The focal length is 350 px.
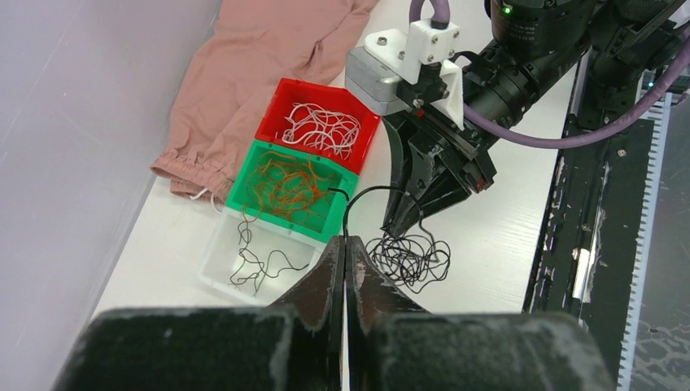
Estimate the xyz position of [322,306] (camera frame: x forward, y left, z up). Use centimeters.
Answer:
(7.5, 0.6, -2.4)

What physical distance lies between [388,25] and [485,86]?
495 millimetres

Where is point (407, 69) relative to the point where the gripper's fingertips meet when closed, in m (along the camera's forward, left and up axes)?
(0.036, -0.032, 0.086)

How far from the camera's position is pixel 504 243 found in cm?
52.3

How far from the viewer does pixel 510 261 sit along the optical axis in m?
0.514

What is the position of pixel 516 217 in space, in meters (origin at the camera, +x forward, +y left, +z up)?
(0.529, -0.250, -0.031)

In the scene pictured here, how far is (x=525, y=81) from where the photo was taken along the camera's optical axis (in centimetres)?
24.6

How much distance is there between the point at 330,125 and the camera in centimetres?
62.6

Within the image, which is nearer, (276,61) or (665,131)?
(665,131)

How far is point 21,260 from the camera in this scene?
1.780 feet

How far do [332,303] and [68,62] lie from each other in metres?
0.672

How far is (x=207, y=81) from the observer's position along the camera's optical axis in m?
0.713

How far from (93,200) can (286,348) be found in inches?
29.52

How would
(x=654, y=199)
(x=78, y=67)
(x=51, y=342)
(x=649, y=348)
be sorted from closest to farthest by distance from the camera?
(x=649, y=348)
(x=654, y=199)
(x=78, y=67)
(x=51, y=342)

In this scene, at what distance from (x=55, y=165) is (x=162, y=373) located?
2.288 feet

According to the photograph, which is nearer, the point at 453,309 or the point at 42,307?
the point at 453,309

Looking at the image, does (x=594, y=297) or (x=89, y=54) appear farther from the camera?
(x=89, y=54)

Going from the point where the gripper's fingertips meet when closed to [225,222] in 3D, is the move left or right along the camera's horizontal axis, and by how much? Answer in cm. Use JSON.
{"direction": "left", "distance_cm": 19.6}

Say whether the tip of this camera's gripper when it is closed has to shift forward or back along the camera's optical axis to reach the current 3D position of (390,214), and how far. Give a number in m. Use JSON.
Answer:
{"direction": "forward", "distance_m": 0.164}

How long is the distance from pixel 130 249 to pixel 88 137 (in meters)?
0.220

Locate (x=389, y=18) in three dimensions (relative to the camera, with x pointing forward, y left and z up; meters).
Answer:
(0.678, -0.075, 0.345)

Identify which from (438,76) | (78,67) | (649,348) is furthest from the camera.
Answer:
(78,67)

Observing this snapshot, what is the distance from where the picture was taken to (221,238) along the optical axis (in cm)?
55.9

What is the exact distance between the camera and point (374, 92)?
19.9 cm

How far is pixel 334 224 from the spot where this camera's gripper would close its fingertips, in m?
0.404

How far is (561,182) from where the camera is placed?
526mm

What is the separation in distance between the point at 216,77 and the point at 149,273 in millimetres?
401
